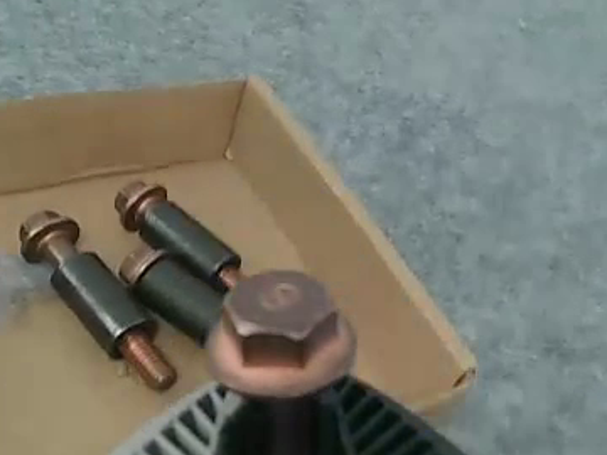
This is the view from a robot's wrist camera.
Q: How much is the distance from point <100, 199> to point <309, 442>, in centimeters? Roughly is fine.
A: Point <100, 199> and point <309, 442> sit about 22 cm from each other.
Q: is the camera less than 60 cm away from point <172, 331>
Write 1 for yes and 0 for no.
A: 1
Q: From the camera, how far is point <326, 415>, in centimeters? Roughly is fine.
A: In camera coordinates, point <326, 415> has a depth of 12 cm.
